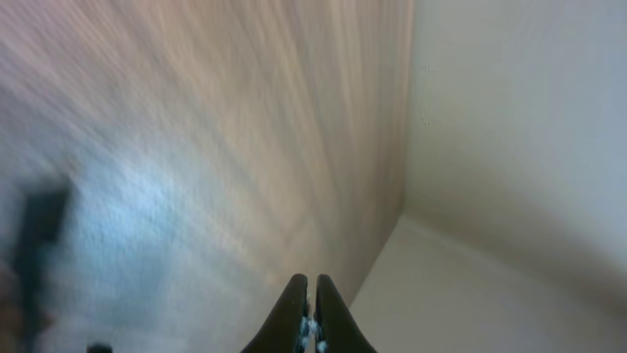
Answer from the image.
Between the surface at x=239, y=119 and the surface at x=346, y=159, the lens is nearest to the surface at x=239, y=119.
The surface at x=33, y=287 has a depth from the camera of 0.16 m.
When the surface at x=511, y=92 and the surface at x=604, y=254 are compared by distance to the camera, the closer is the surface at x=511, y=92.
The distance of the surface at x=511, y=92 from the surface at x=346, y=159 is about 0.25 m.
